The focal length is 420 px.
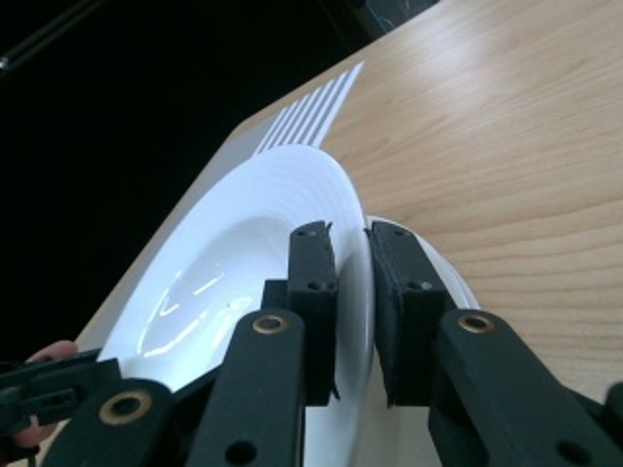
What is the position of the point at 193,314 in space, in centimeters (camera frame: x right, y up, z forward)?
(-6.2, -4.2, 22.3)

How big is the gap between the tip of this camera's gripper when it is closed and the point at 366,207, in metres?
0.172

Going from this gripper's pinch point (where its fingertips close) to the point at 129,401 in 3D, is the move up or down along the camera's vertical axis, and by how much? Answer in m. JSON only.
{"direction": "down", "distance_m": 0.017}

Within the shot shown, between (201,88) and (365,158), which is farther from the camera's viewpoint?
(201,88)

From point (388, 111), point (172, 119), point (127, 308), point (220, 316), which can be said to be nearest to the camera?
point (220, 316)

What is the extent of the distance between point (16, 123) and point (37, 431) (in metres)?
1.082

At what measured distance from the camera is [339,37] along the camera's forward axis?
1.452 m

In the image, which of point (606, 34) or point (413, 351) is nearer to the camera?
point (413, 351)

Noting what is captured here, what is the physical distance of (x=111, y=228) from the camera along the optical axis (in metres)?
1.178

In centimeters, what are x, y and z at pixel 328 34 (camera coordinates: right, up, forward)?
(5.6, 68.5, 144.6)

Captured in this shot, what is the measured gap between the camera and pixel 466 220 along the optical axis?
210 millimetres

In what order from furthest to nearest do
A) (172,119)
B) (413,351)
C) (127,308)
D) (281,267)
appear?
(172,119)
(127,308)
(281,267)
(413,351)

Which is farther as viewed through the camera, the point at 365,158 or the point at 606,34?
the point at 365,158

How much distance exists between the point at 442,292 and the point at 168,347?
0.605ft

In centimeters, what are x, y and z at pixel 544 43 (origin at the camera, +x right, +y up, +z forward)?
(14.9, 12.1, 26.7)

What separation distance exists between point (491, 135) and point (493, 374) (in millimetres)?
215

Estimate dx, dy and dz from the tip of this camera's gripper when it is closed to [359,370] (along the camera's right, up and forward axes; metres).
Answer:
(0.000, -0.020, -0.031)

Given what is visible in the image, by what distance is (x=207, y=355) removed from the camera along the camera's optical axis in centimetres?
21.0

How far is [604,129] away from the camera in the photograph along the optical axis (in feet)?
0.619

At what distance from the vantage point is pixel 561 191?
7.18 inches

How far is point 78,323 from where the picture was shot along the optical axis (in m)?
1.128

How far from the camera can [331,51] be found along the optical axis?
1.480 meters

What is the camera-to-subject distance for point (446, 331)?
0.223ft

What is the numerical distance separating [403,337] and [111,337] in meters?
0.203

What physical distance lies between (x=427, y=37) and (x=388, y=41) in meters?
0.088

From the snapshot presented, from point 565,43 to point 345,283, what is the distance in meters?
0.248

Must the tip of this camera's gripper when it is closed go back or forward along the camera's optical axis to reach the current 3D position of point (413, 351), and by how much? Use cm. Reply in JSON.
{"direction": "back", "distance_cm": 3.6}
